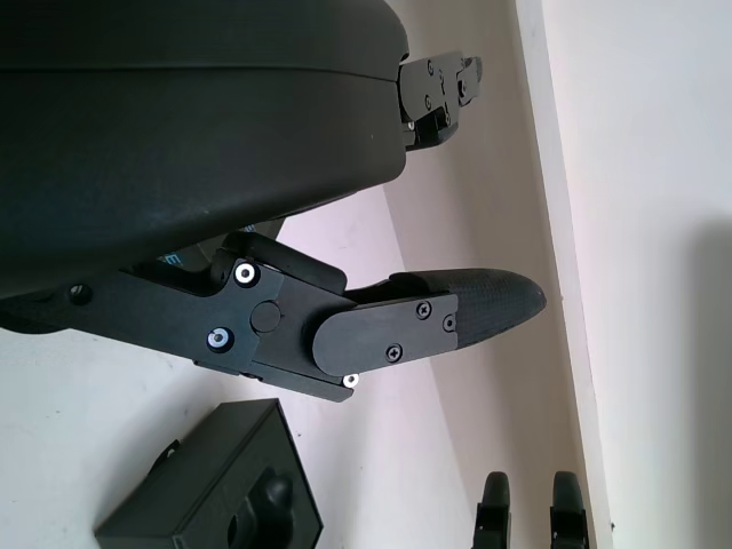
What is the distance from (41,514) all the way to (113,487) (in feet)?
0.086

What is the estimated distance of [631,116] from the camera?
40.9cm

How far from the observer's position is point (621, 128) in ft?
1.363

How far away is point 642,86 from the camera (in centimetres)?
39.7

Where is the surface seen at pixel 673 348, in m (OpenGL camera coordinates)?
(0.347, -0.087, -0.501)

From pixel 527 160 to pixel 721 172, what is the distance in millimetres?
185

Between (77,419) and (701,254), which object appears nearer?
(77,419)

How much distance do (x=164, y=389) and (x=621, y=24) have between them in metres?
0.445

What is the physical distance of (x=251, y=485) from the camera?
0.187m

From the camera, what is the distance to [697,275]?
18.12 inches

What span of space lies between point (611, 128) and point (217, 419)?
417mm

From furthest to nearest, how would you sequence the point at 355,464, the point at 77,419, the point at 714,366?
1. the point at 714,366
2. the point at 355,464
3. the point at 77,419

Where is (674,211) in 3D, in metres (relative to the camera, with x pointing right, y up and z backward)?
(0.304, 0.059, -0.438)

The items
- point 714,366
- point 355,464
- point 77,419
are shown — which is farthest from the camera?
point 714,366

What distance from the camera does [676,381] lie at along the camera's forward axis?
0.518 metres

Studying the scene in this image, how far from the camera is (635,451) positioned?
57.3 cm

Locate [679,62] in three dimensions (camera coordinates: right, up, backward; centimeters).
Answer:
(27.2, 18.0, -38.4)

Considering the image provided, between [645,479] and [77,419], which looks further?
[645,479]

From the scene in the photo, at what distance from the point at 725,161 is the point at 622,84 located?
0.122 metres

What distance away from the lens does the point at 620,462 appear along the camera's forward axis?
587 mm

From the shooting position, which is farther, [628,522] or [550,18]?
[628,522]

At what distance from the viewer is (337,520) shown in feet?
1.067

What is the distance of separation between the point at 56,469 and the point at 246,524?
8.0 centimetres
